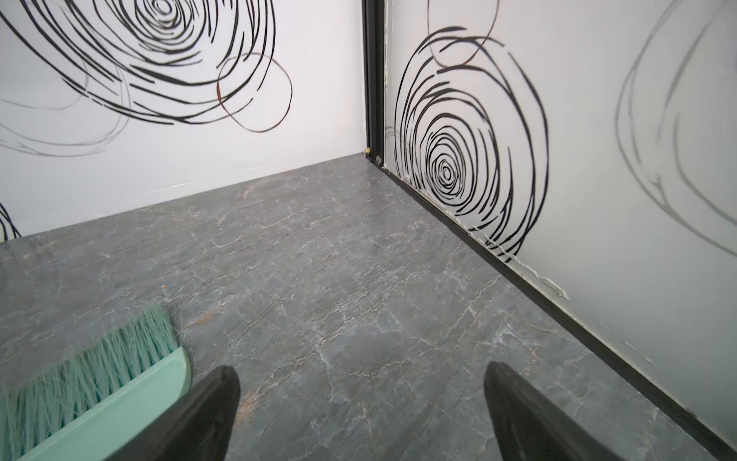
Q1. Work out whether, in its camera frame, the gripper shifts up or down to point straight at the green brush at <85, 407>.
A1. Needs to go down.

Q2. The green brush at <85, 407> sits on which side of the fingers, left or right?
A2. Left.

Q3. If the gripper moves 8 centimetres in the direction it points, is it still short of the green brush at <85, 407>, or not?
A3. Nope

